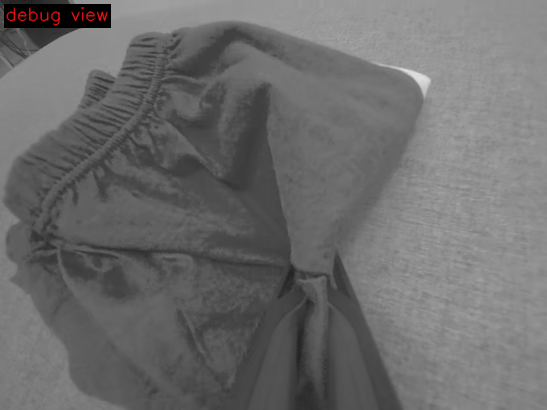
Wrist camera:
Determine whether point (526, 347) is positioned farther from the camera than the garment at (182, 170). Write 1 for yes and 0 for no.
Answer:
0
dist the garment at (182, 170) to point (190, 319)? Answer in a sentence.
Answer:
I'd say 60 millimeters.
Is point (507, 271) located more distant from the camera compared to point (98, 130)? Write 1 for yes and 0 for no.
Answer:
0
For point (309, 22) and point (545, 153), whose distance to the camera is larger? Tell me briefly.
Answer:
Farther: point (309, 22)
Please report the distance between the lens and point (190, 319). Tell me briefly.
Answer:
Around 100 millimeters.
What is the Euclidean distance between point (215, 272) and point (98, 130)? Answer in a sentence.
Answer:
I get 79 millimeters.
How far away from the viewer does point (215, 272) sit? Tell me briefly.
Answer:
Roughly 111 millimeters from the viewpoint.
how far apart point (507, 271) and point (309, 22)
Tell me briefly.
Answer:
About 231 millimeters.
